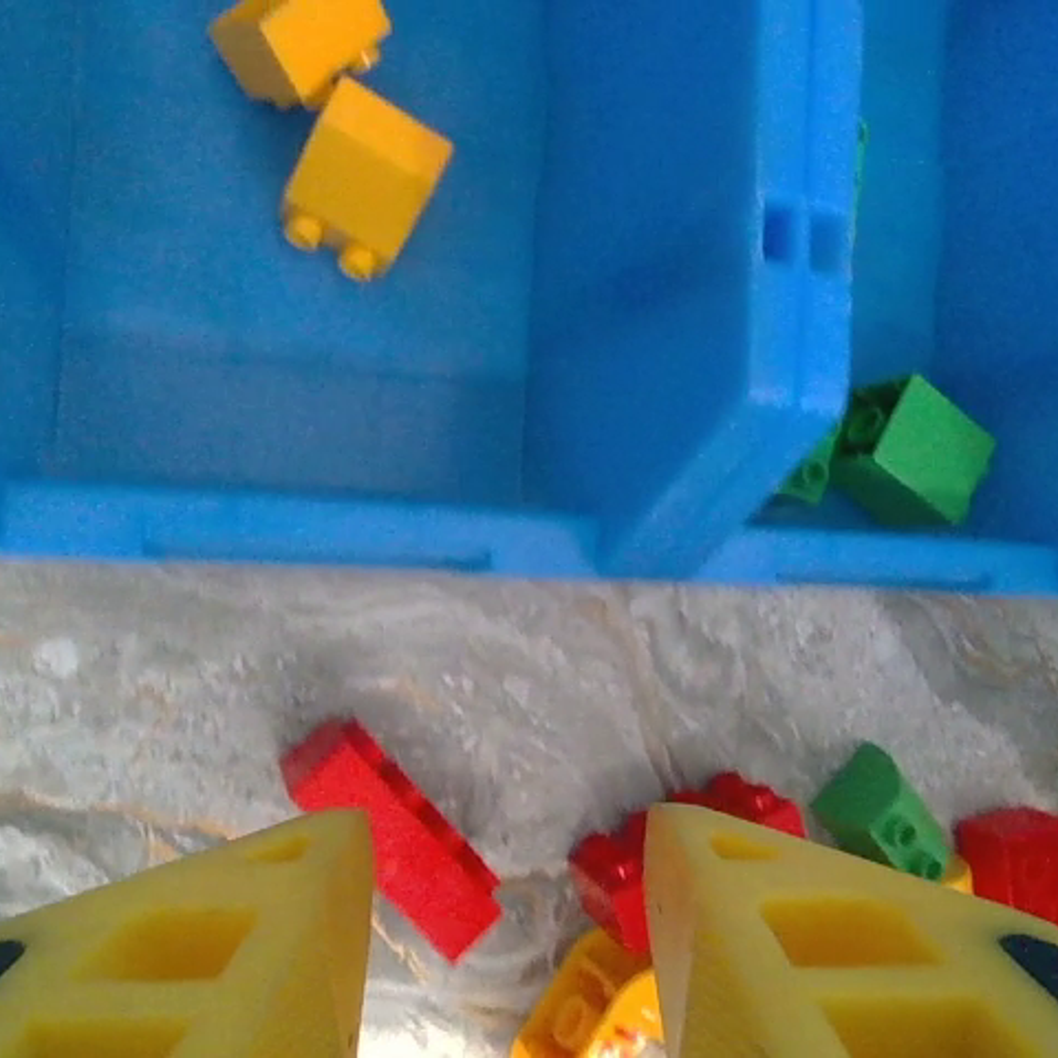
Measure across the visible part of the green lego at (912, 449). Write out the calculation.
Actual span ≈ 4.4 cm
Edge pixels: (880, 518), (939, 393)
Apparent span = √((939 − 880)² + (518 − 393)²) = 138 px
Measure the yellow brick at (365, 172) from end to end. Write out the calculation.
Actual span ≈ 3.9 cm
Edge pixels: (326, 245), (399, 112)
Apparent span = √((399 − 326)² + (245 − 112)²) = 152 px
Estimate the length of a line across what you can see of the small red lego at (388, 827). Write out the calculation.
Actual span ≈ 6.8 cm
Edge pixels: (306, 741), (487, 931)
Apparent span = √((487 − 306)² + (931 − 741)²) = 262 px
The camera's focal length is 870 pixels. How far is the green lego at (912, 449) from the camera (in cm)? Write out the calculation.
Distance = focal length × actual span ÷ apparent span = 870 × 4.4 ÷ 138 = 27.7 cm
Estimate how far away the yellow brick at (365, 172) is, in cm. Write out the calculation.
Distance = focal length × actual span ÷ apparent span = 870 × 3.9 ÷ 152 = 22.3 cm
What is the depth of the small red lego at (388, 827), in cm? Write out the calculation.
Distance = focal length × actual span ÷ apparent span = 870 × 6.8 ÷ 262 = 22.6 cm
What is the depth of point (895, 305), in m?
0.300
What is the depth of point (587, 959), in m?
0.254
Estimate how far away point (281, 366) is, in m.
0.235
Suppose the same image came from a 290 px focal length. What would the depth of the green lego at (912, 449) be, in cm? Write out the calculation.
Distance = focal length × actual span ÷ apparent span = 290 × 4.4 ÷ 138 = 9.2 cm
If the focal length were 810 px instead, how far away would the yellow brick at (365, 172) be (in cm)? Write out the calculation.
Distance = focal length × actual span ÷ apparent span = 810 × 3.9 ÷ 152 = 20.8 cm
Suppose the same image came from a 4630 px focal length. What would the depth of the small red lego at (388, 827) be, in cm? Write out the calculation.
Distance = focal length × actual span ÷ apparent span = 4630 × 6.8 ÷ 262 = 120.2 cm
